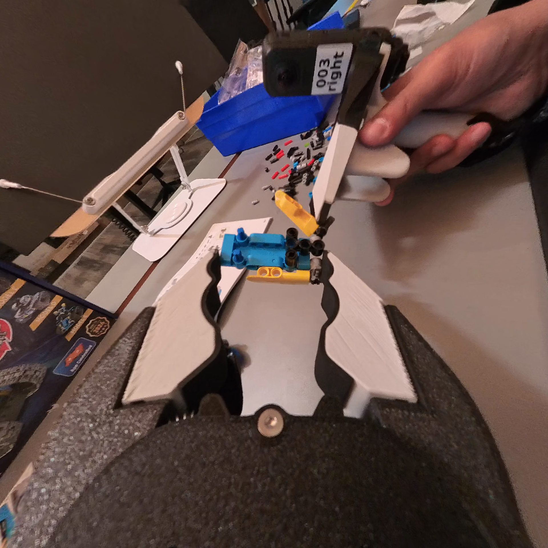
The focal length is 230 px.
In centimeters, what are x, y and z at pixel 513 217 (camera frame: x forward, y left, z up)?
(17.9, -18.6, 4.4)

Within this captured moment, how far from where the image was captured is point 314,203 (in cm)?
16.1

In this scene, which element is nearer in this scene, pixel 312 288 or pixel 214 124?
pixel 312 288

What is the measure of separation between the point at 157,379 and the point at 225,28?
1.56 meters

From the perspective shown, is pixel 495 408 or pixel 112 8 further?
pixel 112 8

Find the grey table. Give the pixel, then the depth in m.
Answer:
[430, 281], 0.181 m

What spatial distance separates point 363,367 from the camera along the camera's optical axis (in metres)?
0.07

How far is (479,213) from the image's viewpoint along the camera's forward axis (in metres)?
0.19

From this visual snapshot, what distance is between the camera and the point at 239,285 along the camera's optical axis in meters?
0.28

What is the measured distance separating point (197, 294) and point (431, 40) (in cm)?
61.0

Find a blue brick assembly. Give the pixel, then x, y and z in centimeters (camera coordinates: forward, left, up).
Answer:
(258, 249), at (15.1, 1.0, 1.6)

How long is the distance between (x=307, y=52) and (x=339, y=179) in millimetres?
132

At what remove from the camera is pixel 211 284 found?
0.333 ft

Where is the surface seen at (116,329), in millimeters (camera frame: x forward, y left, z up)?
(359, 246, -86)

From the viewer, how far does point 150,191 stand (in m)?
2.99

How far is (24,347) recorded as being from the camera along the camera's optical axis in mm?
288

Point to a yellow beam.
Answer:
(278, 274)

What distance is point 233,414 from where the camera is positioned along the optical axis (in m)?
0.19

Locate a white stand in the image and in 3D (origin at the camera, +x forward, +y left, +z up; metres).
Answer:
(177,207), at (0.494, 0.206, 0.143)

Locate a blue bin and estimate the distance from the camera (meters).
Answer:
(267,118), 0.441 meters

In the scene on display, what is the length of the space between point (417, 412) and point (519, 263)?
0.17 m

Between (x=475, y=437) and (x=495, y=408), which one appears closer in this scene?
(x=475, y=437)
